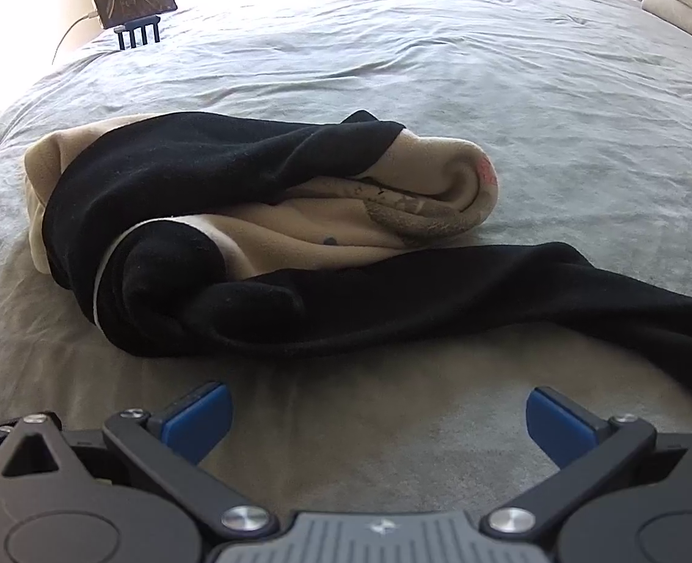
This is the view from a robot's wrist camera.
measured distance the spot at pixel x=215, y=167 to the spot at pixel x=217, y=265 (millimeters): 53
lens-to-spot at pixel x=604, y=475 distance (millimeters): 62
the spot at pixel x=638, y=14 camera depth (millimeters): 893
